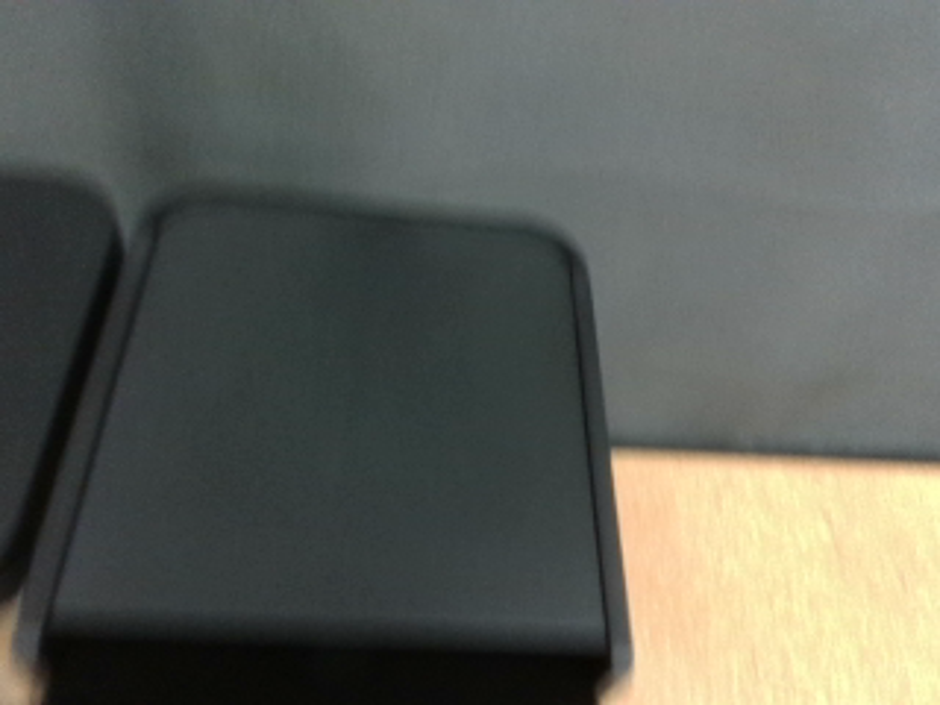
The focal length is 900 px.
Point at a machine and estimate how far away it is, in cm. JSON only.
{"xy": [339, 442], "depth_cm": 20.3}
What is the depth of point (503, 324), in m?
0.23
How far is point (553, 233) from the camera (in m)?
0.26
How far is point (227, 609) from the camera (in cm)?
17.7
